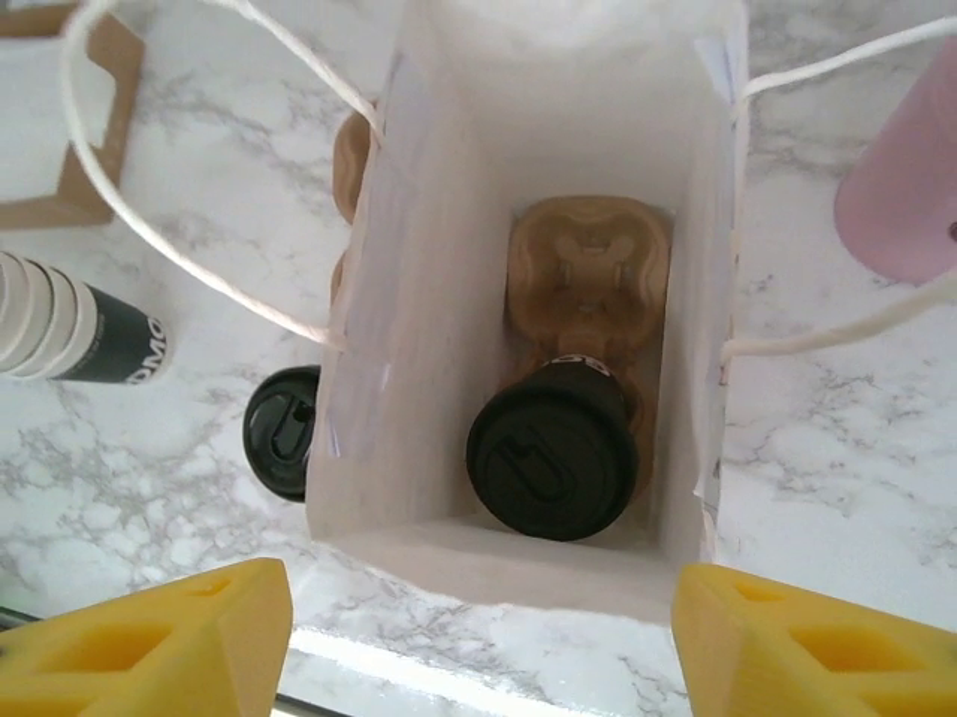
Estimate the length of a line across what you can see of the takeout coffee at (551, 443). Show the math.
Real span ≈ 8.6 cm
Opposite edges: (514, 384), (604, 528)
Apparent span = √((604 − 514)² + (528 − 384)²) = 170 px
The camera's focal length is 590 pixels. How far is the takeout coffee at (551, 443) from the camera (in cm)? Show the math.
Depth = focal length × real span ÷ apparent span = 590 × 8.6 ÷ 170 = 29.8 cm
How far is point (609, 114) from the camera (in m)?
0.28
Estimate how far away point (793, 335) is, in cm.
40.3
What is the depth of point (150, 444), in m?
0.51
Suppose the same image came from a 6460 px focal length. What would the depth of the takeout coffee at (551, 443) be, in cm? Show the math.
Depth = focal length × real span ÷ apparent span = 6460 × 8.6 ÷ 170 = 326.8 cm
